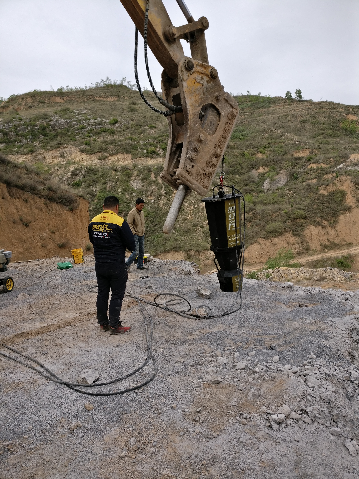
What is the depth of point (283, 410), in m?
2.773
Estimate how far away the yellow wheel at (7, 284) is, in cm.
723.4
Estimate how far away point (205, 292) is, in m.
6.406
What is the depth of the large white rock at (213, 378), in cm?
329.5
